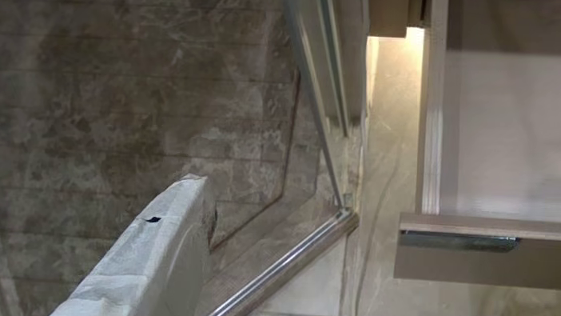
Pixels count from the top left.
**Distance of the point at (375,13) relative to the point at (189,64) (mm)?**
417mm.

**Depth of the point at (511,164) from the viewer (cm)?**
60.2cm.

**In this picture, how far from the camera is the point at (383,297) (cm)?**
79.9cm.

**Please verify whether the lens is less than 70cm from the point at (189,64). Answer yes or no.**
No.

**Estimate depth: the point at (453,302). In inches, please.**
30.6in.

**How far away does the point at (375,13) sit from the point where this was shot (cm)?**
71.5cm.

